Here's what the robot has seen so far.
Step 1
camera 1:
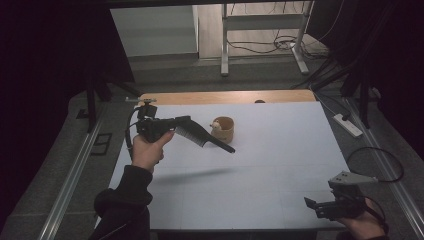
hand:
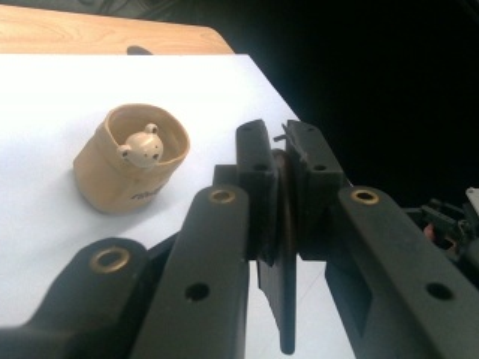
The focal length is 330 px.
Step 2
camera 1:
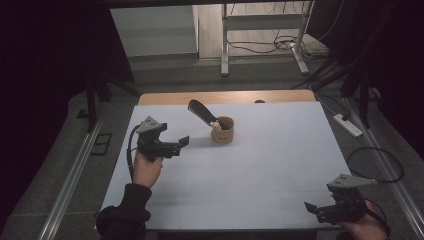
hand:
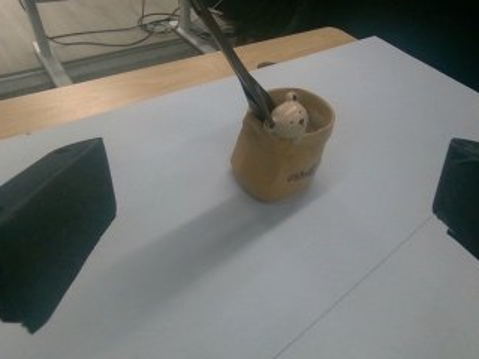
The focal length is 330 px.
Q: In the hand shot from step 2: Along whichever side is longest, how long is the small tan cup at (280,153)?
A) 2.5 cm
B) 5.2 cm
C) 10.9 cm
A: C) 10.9 cm
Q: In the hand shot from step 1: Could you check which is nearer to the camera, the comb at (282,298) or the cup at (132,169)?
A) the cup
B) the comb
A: B) the comb
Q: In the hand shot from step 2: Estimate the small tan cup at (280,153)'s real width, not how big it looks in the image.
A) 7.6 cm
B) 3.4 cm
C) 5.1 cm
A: A) 7.6 cm
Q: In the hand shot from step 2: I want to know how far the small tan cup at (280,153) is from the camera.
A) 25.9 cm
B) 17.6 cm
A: A) 25.9 cm
